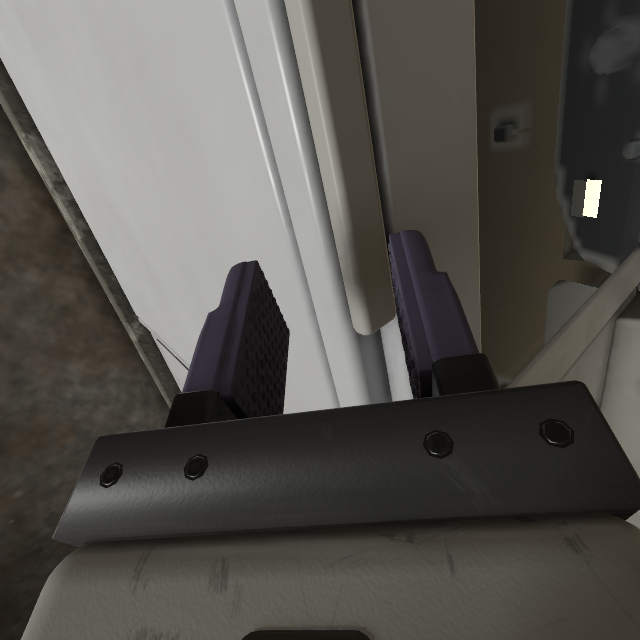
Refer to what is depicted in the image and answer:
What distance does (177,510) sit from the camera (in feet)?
0.205

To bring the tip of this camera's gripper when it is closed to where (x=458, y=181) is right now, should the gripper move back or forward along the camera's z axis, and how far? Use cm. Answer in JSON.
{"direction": "forward", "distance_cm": 6.0}

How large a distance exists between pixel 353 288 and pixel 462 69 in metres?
0.115

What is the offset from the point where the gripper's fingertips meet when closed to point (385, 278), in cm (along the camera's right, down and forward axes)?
(2.7, -0.9, 4.3)

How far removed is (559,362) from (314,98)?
36.5 centimetres

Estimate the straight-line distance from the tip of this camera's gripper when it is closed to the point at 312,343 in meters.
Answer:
0.108

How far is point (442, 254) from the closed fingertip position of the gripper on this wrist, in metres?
0.094

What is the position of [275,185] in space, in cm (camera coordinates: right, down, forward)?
(-2.3, -6.9, 18.7)

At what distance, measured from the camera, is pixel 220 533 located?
0.199ft

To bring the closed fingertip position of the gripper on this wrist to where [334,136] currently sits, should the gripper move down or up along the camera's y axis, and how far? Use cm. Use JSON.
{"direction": "up", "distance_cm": 5.8}

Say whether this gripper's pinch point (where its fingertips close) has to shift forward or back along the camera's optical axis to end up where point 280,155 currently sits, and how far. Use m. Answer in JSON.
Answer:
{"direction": "forward", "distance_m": 0.038}

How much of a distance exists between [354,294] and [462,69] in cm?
11.8

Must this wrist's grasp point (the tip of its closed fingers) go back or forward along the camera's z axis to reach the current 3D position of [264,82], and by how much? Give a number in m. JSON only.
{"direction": "forward", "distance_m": 0.024}

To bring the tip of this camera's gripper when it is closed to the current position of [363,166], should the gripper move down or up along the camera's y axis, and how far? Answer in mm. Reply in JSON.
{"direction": "up", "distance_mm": 51}

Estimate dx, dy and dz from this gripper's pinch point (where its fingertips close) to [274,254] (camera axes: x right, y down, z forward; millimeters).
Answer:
(-32, -28, 87)

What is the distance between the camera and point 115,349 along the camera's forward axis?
1.064 metres

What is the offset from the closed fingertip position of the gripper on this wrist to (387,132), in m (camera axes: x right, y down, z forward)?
(0.023, -0.067, 0.021)

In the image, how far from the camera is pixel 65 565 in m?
0.060

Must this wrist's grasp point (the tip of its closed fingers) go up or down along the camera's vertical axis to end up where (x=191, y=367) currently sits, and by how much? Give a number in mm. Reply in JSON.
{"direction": "down", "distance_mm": 23}

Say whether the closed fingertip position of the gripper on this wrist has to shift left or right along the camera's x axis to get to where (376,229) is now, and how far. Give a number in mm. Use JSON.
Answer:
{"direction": "right", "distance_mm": 20}
